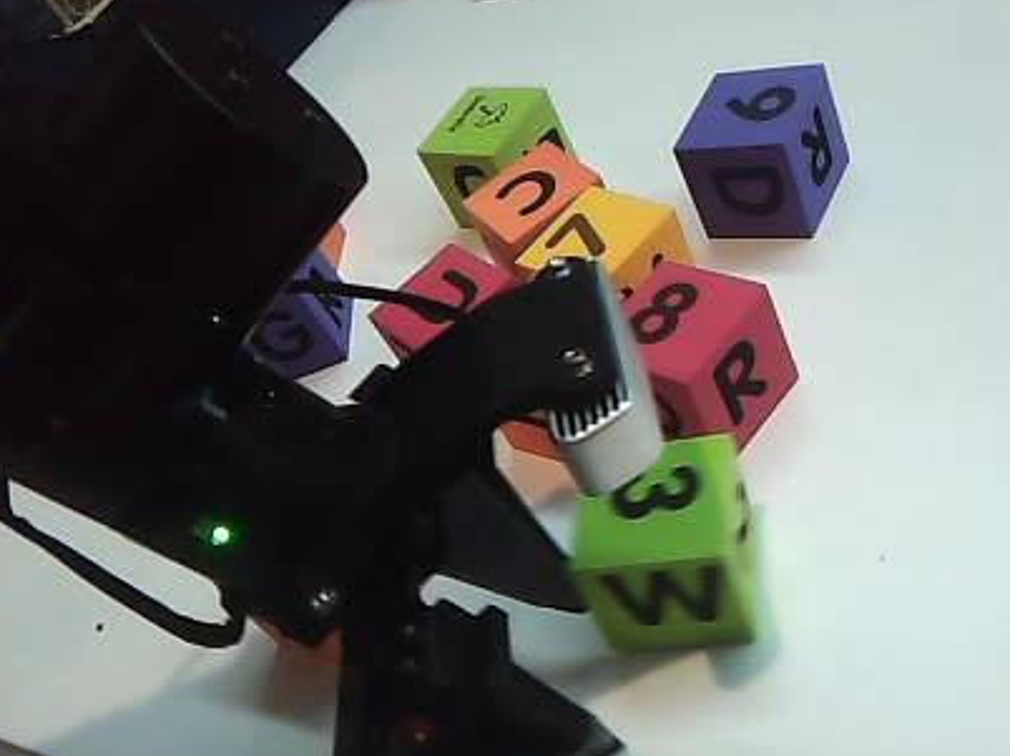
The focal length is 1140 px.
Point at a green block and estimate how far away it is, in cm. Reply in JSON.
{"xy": [493, 126], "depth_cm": 55.4}
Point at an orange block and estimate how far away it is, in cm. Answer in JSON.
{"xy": [521, 202], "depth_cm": 50.1}
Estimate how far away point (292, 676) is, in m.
0.45
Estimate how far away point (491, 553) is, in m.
0.36
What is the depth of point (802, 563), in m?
0.39
